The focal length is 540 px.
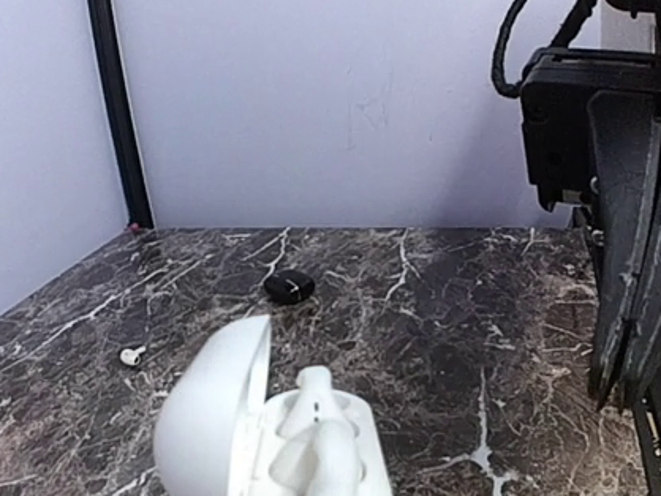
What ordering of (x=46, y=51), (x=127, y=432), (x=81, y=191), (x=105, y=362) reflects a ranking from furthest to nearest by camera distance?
(x=81, y=191)
(x=46, y=51)
(x=105, y=362)
(x=127, y=432)

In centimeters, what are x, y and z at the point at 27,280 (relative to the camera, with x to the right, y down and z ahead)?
(-43.3, 4.8, 69.5)

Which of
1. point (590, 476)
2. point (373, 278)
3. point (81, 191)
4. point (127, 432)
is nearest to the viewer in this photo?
point (590, 476)

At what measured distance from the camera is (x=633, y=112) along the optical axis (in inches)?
4.98

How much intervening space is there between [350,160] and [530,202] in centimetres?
27.1

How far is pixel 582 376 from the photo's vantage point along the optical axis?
39.3 cm

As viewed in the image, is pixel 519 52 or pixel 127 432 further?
pixel 519 52

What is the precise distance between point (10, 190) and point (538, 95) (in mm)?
722

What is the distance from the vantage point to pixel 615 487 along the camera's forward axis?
287 millimetres

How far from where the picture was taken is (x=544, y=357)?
42.5 centimetres

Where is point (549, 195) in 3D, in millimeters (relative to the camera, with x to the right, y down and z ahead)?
(82, -20, 191)

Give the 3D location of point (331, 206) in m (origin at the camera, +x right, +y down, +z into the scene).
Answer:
(0.001, -0.065, 0.838)

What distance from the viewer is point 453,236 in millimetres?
685

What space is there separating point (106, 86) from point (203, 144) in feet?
0.665

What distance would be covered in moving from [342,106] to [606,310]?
2.279 ft

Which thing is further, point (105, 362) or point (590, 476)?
point (105, 362)

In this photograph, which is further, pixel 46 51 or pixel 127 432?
pixel 46 51

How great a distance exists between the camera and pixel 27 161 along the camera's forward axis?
692 mm

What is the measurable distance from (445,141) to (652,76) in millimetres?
623

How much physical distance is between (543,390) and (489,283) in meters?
0.185

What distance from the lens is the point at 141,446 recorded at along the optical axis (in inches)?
14.88

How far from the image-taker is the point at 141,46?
827mm

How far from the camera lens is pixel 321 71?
2.482 feet
